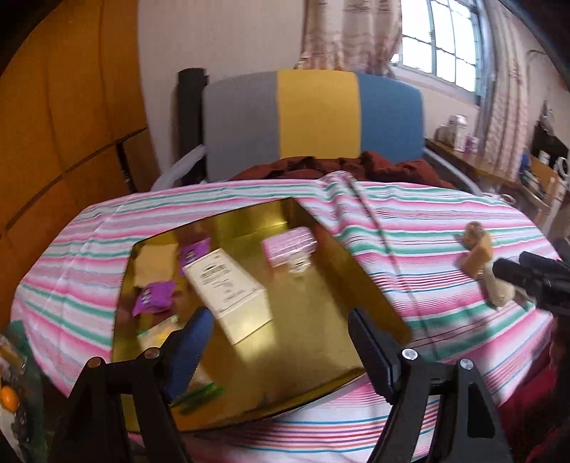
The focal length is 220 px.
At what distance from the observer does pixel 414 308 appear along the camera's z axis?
0.225 metres

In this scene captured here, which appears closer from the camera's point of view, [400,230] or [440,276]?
[440,276]

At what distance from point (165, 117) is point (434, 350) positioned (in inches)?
63.62

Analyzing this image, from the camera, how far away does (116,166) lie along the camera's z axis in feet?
2.843

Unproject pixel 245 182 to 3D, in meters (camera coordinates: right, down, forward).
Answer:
(-0.085, -0.165, 0.527)

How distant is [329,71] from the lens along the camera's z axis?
77.1 centimetres

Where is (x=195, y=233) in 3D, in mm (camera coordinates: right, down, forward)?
(-133, -23, 328)

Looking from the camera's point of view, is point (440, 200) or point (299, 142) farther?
point (299, 142)

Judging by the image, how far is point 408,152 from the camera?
0.890 meters

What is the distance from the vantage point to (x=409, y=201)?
0.440 metres

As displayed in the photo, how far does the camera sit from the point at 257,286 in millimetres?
208

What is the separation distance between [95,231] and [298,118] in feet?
2.972

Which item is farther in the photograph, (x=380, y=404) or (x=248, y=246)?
(x=248, y=246)

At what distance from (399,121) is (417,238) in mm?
849

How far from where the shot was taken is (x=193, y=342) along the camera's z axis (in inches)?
3.37

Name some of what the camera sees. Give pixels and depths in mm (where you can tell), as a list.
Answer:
- wooden cabinet (64,125)
- pink packet (289,246): 285 mm
- cream box (228,285): 213 mm
- small jar (299,265): 286 mm
- cluttered desk (496,170)
- gold tray (367,281): 214 mm

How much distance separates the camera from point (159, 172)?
1.314 m

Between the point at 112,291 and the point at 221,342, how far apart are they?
0.736 feet
